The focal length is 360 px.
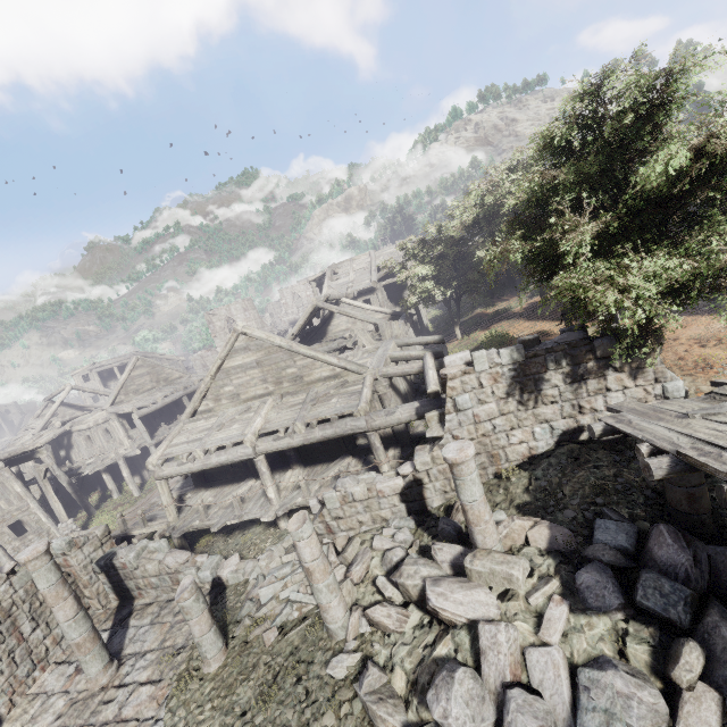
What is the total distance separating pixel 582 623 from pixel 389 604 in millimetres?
3527

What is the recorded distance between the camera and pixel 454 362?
9.18 m

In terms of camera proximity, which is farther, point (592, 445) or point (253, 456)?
point (253, 456)

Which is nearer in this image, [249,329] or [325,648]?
[325,648]

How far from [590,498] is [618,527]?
95cm

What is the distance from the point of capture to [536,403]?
8.70 metres

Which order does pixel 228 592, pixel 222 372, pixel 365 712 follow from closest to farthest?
pixel 365 712, pixel 228 592, pixel 222 372

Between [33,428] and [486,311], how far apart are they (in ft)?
132

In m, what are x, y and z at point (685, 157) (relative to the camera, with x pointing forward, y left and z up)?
(5.84, -5.17, 3.31)

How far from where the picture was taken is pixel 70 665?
10258 mm

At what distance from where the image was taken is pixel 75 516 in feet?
79.5

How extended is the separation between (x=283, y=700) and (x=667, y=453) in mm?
8042

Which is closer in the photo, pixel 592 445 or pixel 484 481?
pixel 592 445

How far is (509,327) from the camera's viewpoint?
19.6m

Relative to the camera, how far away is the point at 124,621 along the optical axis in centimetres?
1124

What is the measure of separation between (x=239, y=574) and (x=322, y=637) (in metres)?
4.49

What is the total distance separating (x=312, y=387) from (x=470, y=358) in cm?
696

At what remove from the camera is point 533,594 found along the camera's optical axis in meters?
5.84

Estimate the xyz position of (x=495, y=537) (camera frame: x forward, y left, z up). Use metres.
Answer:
(6.74, -2.45, -3.23)

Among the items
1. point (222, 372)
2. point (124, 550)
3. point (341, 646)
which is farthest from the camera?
point (222, 372)

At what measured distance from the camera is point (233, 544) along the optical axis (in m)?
13.9

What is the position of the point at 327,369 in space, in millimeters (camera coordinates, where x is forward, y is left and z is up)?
(14008, 1379, -241)

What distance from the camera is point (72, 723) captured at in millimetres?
8547
